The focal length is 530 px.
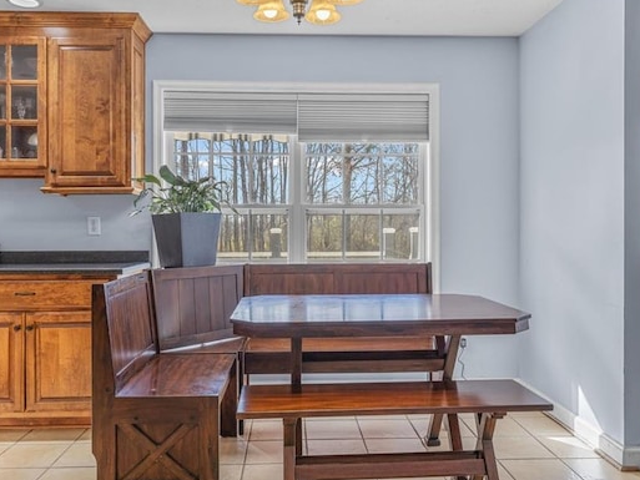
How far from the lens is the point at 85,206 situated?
3.60 meters

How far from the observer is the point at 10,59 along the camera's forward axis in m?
3.27

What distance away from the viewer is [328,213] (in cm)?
382

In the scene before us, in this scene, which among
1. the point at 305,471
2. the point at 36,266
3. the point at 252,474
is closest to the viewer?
the point at 305,471

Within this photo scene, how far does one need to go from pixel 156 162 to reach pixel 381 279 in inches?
67.8

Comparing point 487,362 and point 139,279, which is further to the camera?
point 487,362

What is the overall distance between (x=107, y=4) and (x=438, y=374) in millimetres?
2921

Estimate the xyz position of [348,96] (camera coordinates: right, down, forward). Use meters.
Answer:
(0.20, -1.01, 3.73)

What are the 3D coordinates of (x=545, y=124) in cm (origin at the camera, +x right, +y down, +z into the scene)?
(143, -74, 339)

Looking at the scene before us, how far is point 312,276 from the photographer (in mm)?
3305

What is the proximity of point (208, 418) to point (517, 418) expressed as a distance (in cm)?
211

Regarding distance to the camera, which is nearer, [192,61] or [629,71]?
[629,71]

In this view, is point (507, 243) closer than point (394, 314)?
No

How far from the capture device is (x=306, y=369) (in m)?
2.51

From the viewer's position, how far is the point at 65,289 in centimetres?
303

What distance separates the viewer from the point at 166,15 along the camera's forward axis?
3299mm

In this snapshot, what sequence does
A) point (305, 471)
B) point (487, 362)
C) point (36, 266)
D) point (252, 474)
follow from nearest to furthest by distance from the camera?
1. point (305, 471)
2. point (252, 474)
3. point (36, 266)
4. point (487, 362)

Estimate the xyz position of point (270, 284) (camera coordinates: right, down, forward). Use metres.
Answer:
(-0.31, 0.28, 3.26)

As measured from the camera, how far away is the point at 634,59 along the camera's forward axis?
253 centimetres

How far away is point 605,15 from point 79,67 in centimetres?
299

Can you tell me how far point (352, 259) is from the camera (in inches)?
151

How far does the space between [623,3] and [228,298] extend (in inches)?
99.4

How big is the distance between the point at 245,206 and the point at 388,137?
112 cm
